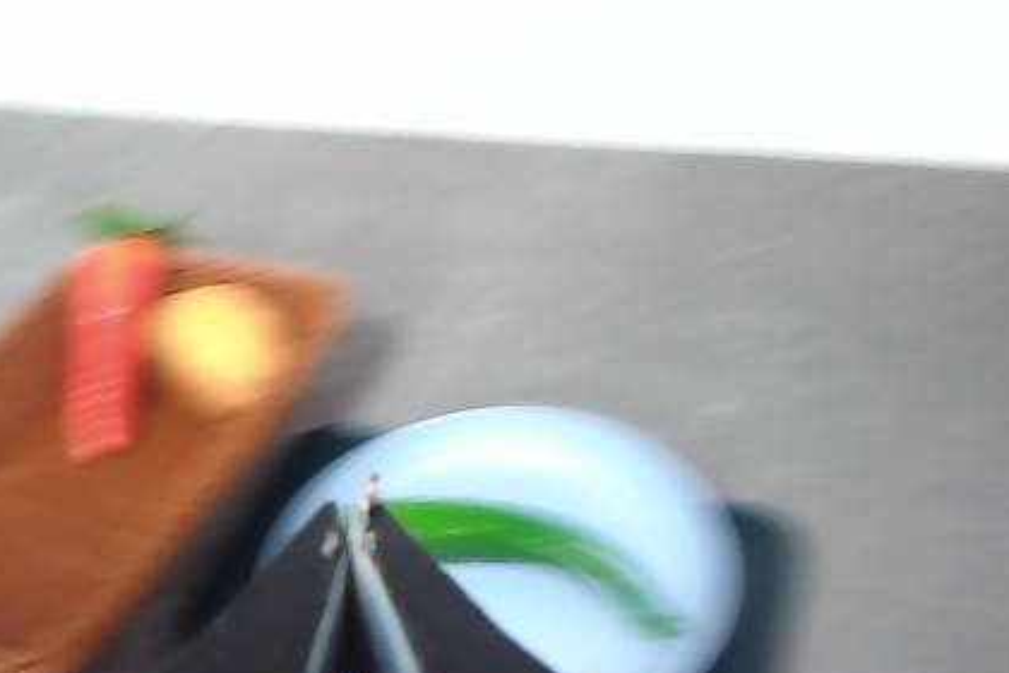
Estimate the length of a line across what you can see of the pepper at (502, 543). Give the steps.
Real size ≈ 13.0 cm
Edges: (383, 501), (655, 597)
Size in the image = √((655 − 383)² + (597 − 501)²) = 288 px
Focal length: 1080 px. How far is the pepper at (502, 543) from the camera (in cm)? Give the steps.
Distance = focal length × real size / size in the image = 1080 × 13.0 / 288 = 48.8 cm
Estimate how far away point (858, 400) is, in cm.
56.1
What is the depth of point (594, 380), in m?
0.61
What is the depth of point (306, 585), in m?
0.10
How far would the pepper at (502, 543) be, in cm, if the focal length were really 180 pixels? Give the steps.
Distance = focal length × real size / size in the image = 180 × 13.0 / 288 = 8.1 cm
